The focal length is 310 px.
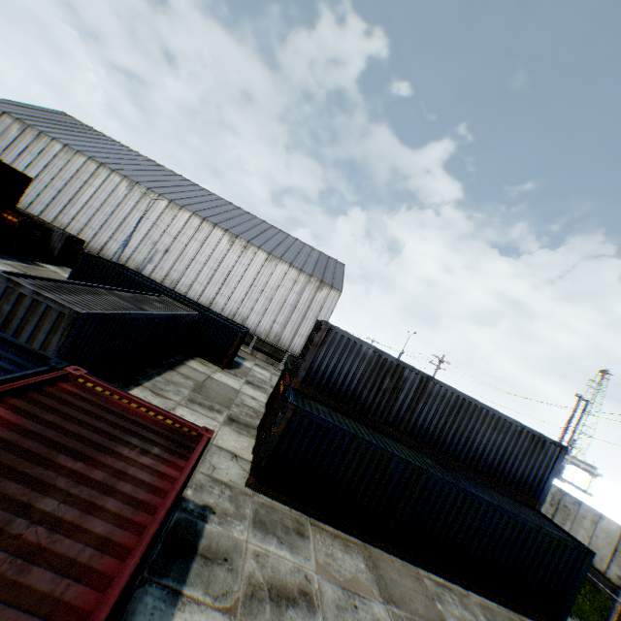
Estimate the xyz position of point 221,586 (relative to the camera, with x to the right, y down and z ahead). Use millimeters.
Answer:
(-1778, 5529, 6219)

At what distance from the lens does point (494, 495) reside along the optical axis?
1242cm

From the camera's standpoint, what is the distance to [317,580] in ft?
25.0

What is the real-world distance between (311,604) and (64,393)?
682 cm

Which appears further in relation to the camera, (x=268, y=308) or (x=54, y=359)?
(x=268, y=308)

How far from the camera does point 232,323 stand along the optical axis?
973 inches

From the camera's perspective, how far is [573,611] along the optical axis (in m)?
13.1

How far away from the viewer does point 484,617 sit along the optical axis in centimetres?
952

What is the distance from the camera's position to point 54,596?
217 cm

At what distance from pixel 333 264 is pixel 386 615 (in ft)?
138

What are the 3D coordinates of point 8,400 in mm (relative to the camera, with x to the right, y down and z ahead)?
(-3711, 1102, 3812)

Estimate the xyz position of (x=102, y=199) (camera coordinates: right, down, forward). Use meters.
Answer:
(-23.52, -12.56, 35.09)

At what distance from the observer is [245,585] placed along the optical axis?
6500mm

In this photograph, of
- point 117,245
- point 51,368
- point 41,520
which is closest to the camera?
point 41,520

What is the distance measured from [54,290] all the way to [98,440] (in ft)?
25.2

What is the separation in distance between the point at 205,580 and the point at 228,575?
556 millimetres

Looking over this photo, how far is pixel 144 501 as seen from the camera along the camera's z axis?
3363 millimetres

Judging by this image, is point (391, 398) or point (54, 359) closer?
point (54, 359)

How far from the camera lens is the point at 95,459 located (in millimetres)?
3598

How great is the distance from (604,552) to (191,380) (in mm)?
25277

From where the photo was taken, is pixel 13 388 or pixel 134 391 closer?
pixel 13 388

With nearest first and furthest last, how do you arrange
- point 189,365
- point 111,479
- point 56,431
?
point 111,479, point 56,431, point 189,365

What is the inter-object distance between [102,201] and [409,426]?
39.3 metres
